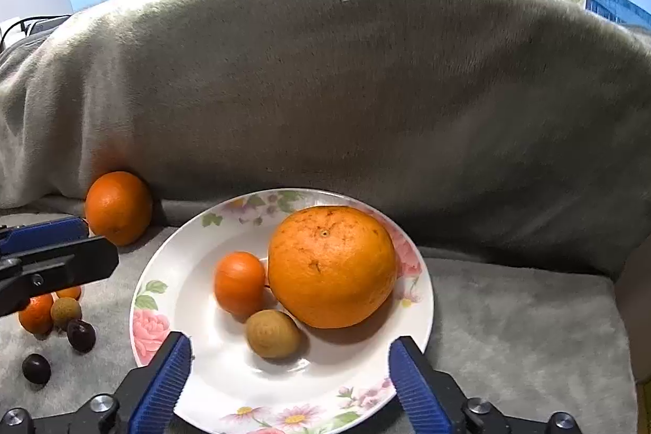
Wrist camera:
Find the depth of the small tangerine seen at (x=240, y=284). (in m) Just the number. 0.186
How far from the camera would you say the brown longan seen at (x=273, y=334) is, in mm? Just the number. 166
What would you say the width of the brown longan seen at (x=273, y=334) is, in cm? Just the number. 2.7
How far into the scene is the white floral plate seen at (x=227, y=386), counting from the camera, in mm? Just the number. 163
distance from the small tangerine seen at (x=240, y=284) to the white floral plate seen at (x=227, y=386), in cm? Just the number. 5.9
